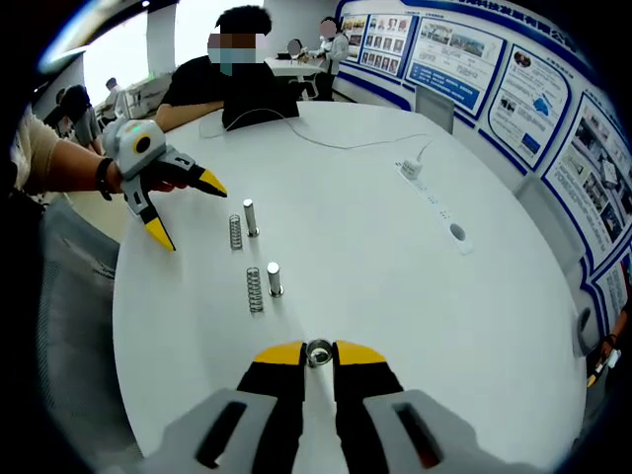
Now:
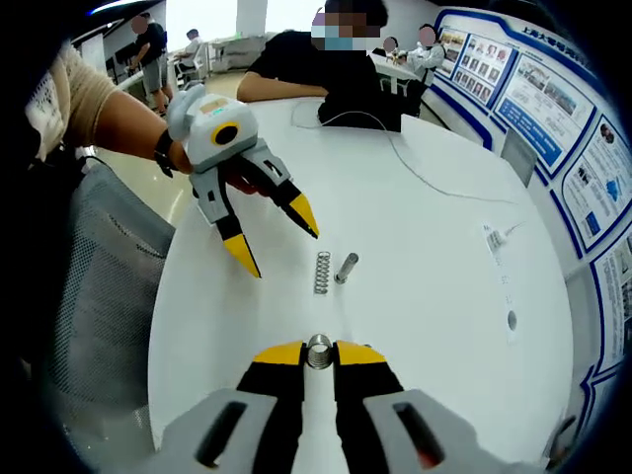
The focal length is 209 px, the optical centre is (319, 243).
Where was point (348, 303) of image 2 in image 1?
[265, 251]
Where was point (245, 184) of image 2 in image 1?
[166, 185]
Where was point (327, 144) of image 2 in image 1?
[232, 143]
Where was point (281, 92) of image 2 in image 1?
[191, 115]
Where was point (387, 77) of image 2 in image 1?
[294, 77]
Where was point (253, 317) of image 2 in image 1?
[187, 287]
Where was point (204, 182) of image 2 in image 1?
[132, 186]
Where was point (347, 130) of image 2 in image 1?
[249, 128]
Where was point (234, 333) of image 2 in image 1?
[175, 305]
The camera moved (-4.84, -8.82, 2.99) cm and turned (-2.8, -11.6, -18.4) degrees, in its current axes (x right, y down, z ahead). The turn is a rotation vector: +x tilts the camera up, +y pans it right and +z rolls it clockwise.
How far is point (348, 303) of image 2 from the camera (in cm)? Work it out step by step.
Same point in image 1: (265, 251)
Lens distortion: small
With the camera's turn undone = (265, 251) rotated by (2.8, 11.6, 18.4) degrees = (310, 231)
Shift in y = 231 - 303 = -72 px
Pixels from centre = 231 - 243 = -12 px
Depth = (focal length * move down - pixels from centre * move ahead) / shift = (209 * (-8.82) - (-12) * 2.99) / (-72) = (-1843.38 - (-35.88)) / (-72) = -1807.5 / (-72) = 25.1 cm
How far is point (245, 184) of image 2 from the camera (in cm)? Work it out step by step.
Same point in image 1: (166, 185)
Lens distortion: too large to triangulate
Depth by eye ≈ 24.1 cm
